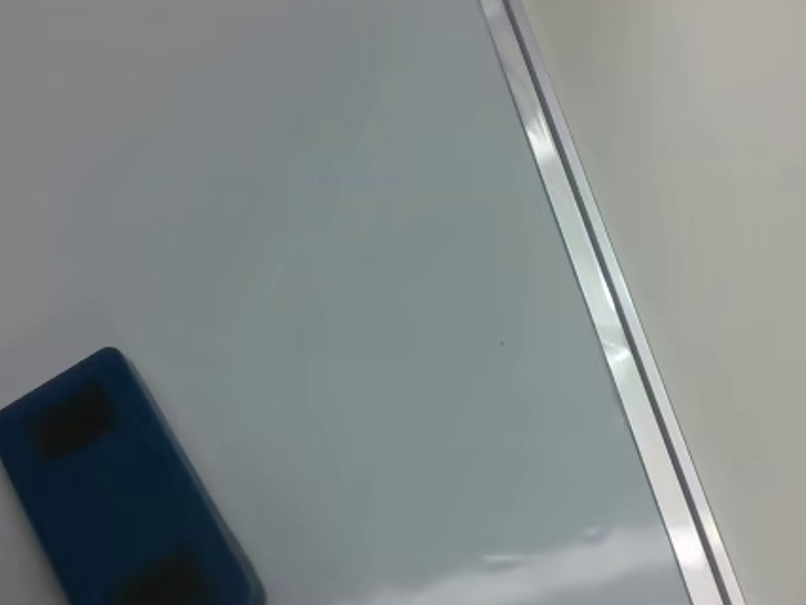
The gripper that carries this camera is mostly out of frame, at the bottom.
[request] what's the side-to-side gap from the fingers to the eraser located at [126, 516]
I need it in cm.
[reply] Left 10 cm.
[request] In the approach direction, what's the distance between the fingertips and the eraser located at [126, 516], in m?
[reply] 0.24 m.
